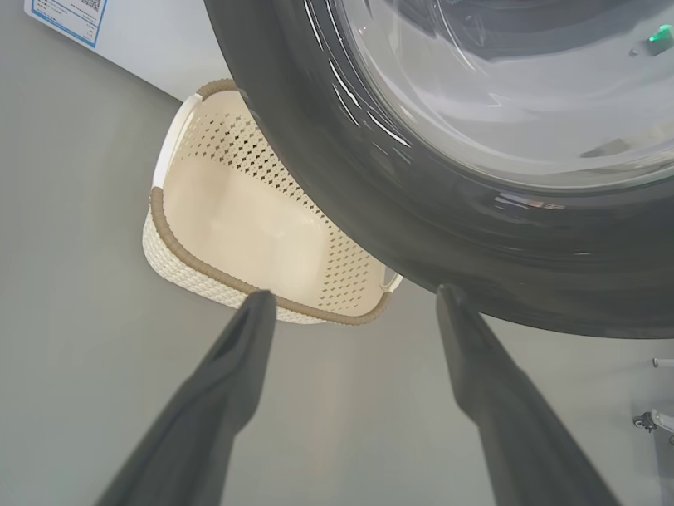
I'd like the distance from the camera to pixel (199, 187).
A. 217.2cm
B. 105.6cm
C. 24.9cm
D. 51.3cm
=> D.
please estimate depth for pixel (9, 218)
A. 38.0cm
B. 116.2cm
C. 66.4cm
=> A.
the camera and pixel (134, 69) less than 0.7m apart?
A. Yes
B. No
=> A.
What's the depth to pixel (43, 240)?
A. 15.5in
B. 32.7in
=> A.
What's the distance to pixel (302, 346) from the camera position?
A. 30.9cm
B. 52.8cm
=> B.
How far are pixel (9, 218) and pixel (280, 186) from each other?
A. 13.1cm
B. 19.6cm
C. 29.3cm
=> C.
